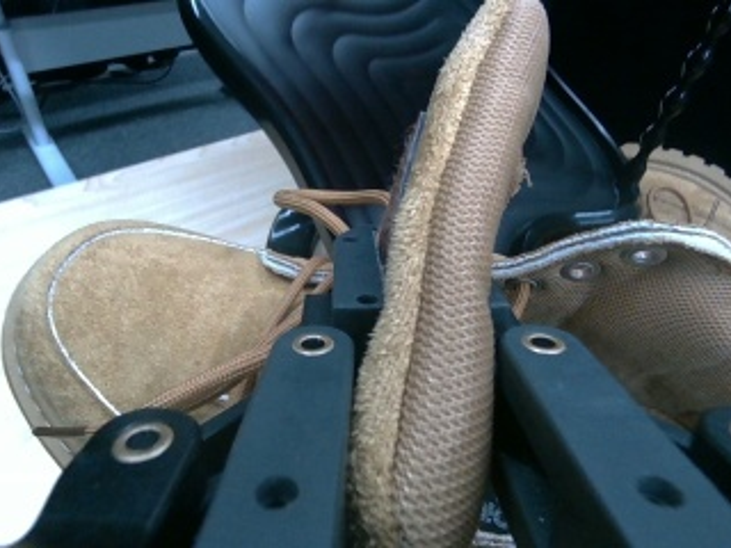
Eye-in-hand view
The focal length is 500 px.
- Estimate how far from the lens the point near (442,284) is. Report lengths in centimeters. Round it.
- It's 8 cm away.
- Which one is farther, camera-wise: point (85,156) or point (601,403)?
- I'd go with point (85,156).
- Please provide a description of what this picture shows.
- A dark robotic gripper holds the mesh-covered tongue of a tan suede shoe with brown laces on a pale wooden surface, with a glossy black object bearing wavy ridges behind it.
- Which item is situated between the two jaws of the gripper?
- The tongue of the shoe
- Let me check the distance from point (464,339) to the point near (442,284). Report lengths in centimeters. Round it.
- Approximately 1 cm.
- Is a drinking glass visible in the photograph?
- No, none is visible.
